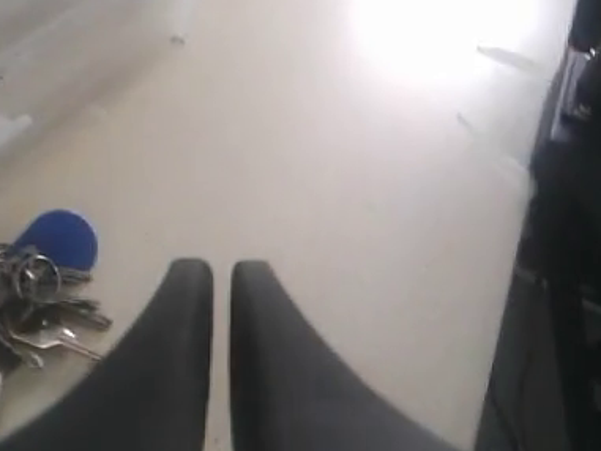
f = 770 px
- Find the real distance, not the image one, between pixel (x=130, y=369) and pixel (x=327, y=98). [cm] Leave out the unit.
= 37.4
- Now find how far pixel (x=518, y=0) is from pixel (x=560, y=40). [cm] Leave out the unit.
= 5.1
- Can you tell how far pixel (x=10, y=89) is from the camera, in cm? Leave out the unit.
= 33.2
- Compute the norm of the vector from pixel (x=448, y=68) to pixel (x=10, y=89). [cm] Leave out the unit.
= 28.3
- Next: pixel (x=560, y=40) or pixel (x=593, y=242), which is closer to the camera?
= pixel (x=593, y=242)
- is pixel (x=327, y=98) closer than 100 cm to the camera
Write 1 for yes and 0 for no.
= 1
- So how far away from us is pixel (x=448, y=68) in this picture, in cm? Leave out the unit.
= 50.0
- distance camera pixel (x=130, y=369)
[cm] Leave out the unit.
= 8.4
